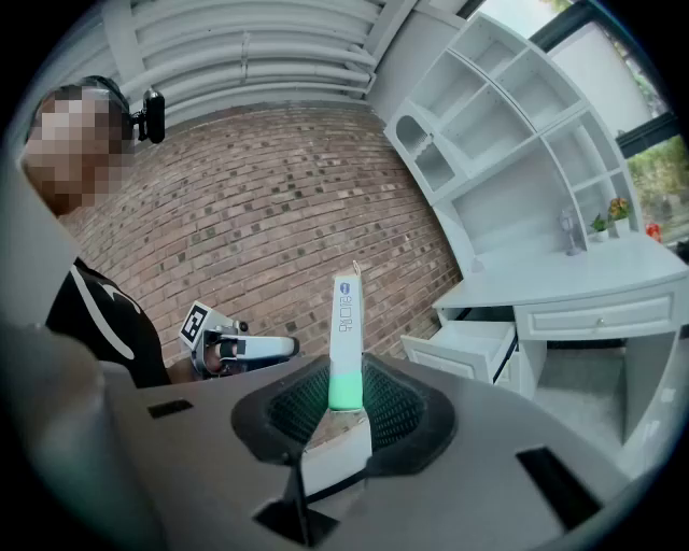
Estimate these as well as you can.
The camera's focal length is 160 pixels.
I'd like to know the width of the box located at (346, 389). [inches]
0.9
How far does the camera sit from the box located at (346, 389) in inches?
3.8
